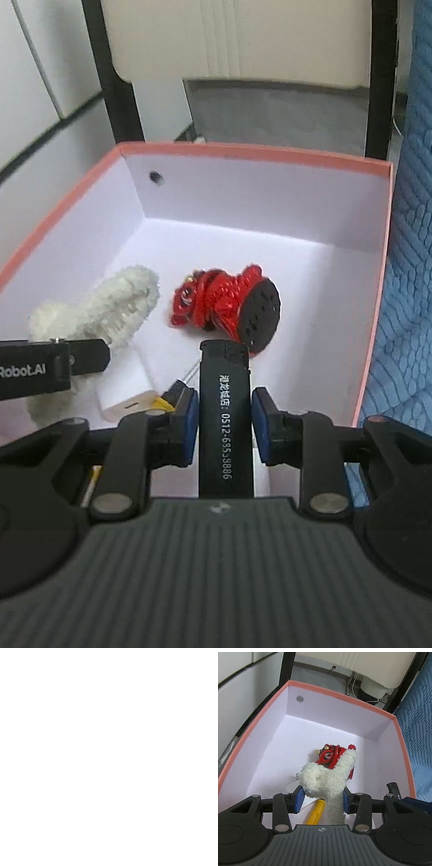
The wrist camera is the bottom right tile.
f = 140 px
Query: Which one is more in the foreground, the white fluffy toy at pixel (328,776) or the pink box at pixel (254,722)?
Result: The white fluffy toy, it seems.
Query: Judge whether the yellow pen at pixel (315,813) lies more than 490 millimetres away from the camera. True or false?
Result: false
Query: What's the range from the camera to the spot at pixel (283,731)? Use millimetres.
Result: 357 millimetres.
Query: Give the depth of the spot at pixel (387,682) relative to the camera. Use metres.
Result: Roughly 0.31 metres.
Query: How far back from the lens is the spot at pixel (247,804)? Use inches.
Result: Looks like 3 inches.
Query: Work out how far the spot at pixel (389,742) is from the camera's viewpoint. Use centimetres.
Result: 35 centimetres.
